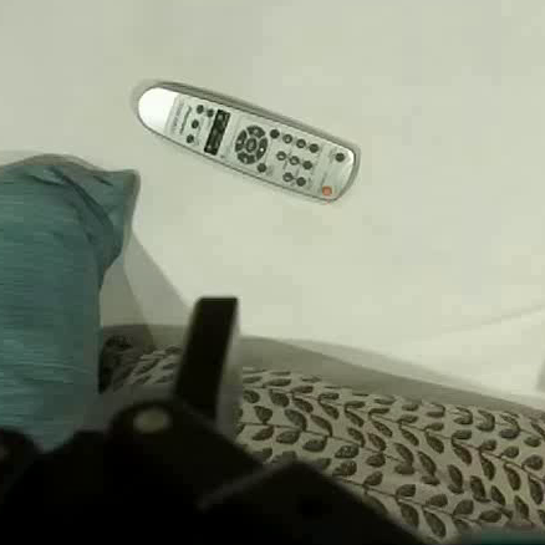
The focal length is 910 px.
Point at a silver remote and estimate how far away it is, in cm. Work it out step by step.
Location: (283, 152)
Opposite edges: (140, 96), (351, 180)
Apparent size = sqrt((351 - 140)^2 + (180 - 96)^2) = 227 px
Actual size: about 17.0 cm
Depth = focal length * actual size / apparent size = 910 * 17.0 / 227 = 68.1 cm
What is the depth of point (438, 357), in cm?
75.3
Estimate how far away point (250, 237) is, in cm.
72.1
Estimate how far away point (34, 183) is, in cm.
66.1
